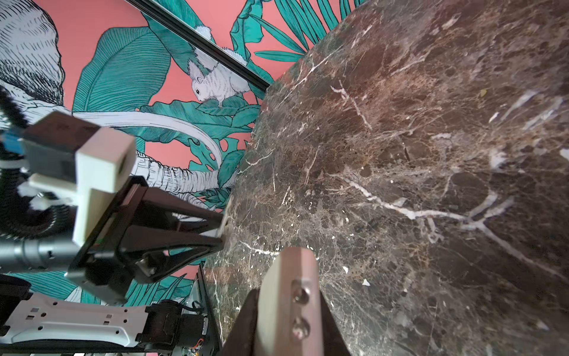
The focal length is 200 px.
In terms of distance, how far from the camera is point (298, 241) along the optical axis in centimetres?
31.8

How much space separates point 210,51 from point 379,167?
78.7 cm

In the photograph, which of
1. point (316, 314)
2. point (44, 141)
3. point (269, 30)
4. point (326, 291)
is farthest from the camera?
point (269, 30)

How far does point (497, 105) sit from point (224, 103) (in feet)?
2.613

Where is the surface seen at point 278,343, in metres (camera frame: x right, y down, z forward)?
(-0.001, 0.042, 0.056)

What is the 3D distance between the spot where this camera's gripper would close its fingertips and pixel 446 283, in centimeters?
13.9

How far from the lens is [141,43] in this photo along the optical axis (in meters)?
0.668

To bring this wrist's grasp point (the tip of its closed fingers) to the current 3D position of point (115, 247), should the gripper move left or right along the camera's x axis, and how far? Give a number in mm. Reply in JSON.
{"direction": "left", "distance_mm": 130}

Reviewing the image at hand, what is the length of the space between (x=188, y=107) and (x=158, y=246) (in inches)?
27.57

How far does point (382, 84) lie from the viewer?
275 millimetres

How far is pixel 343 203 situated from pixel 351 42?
302 millimetres

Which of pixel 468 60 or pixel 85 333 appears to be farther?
pixel 85 333

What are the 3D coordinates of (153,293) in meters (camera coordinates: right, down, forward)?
(-0.468, 0.372, 0.726)

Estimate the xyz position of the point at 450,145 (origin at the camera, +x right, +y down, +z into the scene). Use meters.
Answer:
(0.151, -0.033, 0.179)

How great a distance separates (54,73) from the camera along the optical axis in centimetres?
57.7

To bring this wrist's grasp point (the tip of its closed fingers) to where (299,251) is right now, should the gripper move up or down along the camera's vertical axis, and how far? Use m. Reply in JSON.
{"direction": "up", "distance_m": 0.026}

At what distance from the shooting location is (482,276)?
136 millimetres

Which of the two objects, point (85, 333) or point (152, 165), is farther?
point (152, 165)

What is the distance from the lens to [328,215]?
27.9cm

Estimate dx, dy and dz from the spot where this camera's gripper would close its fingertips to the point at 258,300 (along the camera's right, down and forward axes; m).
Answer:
(-0.009, -0.007, -0.014)

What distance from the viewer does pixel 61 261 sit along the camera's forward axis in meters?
0.170

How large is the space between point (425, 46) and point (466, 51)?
5.4 cm

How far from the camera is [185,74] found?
0.733 meters

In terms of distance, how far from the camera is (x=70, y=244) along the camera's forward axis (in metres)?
0.167

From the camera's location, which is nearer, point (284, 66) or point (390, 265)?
point (390, 265)

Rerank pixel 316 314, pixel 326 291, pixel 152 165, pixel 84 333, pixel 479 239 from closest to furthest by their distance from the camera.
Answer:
1. pixel 316 314
2. pixel 479 239
3. pixel 326 291
4. pixel 84 333
5. pixel 152 165

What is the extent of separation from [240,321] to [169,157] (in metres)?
0.774
